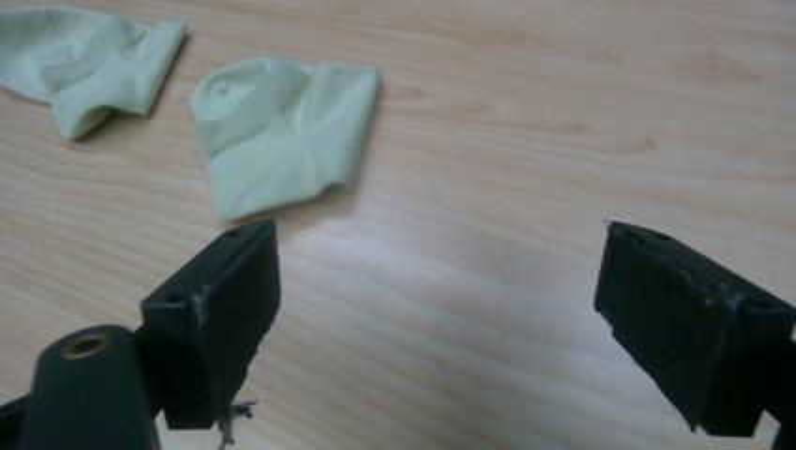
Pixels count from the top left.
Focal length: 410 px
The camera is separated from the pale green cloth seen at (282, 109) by two hundred nineteen millimetres.
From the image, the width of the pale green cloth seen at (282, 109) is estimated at ninety millimetres.
